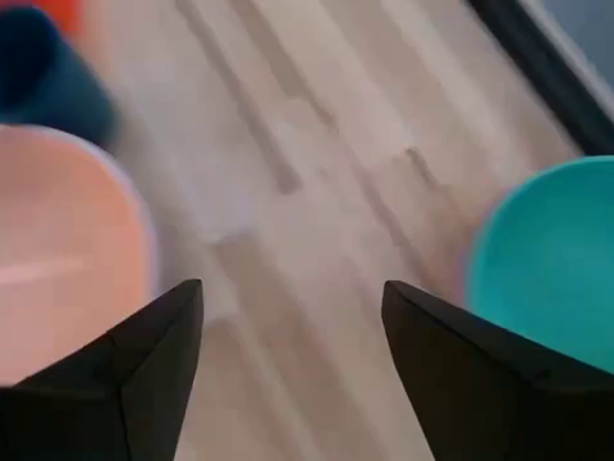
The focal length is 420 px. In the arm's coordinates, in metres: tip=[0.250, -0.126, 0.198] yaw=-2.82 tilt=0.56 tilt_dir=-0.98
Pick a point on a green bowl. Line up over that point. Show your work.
Green bowl: at (578, 263)
Where the gripper would land: (315, 304)
Offset right in the image ≈ 0.180 m
Offset up in the image ≈ 0.028 m
Image right, in the arm's axes = (cos(yaw), sin(yaw)) = (cos(-2.82), sin(-2.82)) = (-0.949, -0.316)
Image up, in the arm's axes = (-sin(yaw), cos(yaw)) = (0.316, -0.949)
Move = offset right × image right + offset up × image up = 0.180 × (-0.949, -0.316) + 0.028 × (0.316, -0.949) = (-0.162, -0.083) m
New position = tip + move = (0.250, -0.126) + (-0.162, -0.083) = (0.088, -0.209) m
Distance to move = √((-0.162)² + (-0.083)²) = 0.182 m
Lined up to begin with (within 0.02 m)? 0.182 ≥ 0.02, so no
